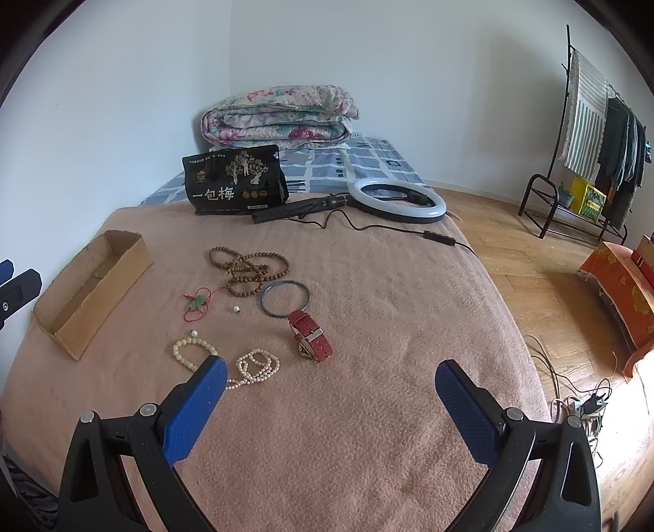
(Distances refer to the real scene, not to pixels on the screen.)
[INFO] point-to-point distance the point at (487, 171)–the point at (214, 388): 206.3cm
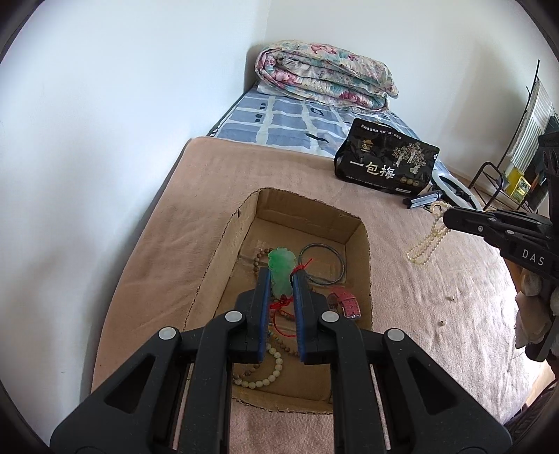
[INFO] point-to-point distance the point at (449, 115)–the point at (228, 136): 186.9cm
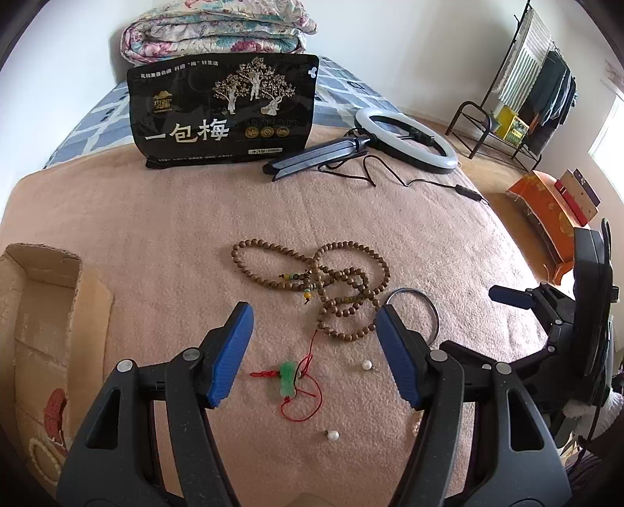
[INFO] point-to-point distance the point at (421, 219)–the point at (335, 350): 22.5cm
